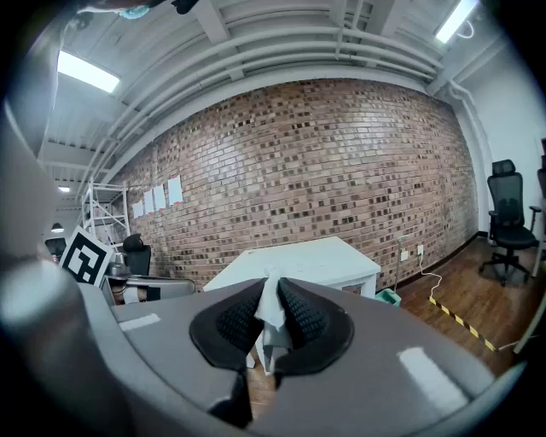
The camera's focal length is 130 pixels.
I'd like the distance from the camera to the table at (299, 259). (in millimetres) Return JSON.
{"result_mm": 700}

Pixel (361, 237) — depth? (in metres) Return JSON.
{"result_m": 0.979}

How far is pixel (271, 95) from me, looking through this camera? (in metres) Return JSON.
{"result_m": 1.029}

